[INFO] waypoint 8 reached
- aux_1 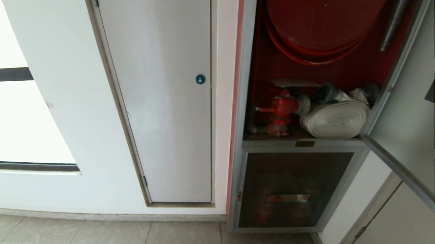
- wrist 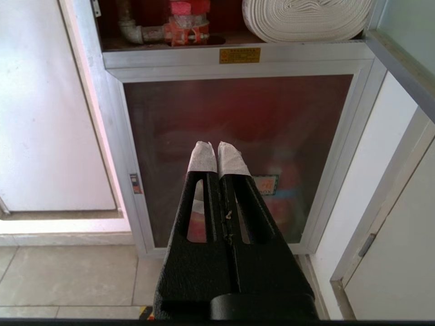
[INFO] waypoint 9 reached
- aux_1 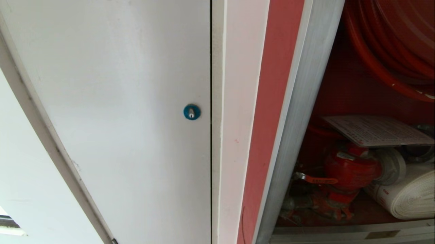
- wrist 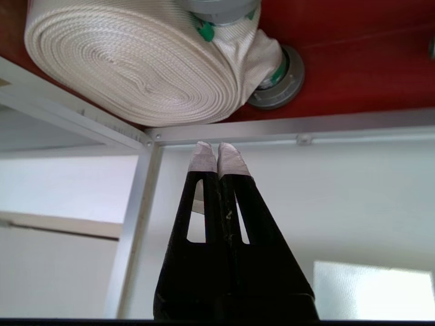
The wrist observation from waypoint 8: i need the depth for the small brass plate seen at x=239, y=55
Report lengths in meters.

0.679 m.

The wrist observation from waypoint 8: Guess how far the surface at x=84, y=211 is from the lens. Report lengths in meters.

1.303 m.

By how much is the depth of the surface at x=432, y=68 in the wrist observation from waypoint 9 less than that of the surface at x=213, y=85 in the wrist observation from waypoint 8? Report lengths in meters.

0.299 m.

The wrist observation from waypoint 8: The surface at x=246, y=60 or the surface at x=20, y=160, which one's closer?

The surface at x=246, y=60.

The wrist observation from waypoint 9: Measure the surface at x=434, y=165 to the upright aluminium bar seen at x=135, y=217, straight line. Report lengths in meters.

0.419 m.

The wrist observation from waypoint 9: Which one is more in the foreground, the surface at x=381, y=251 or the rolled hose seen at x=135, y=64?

The rolled hose seen at x=135, y=64.

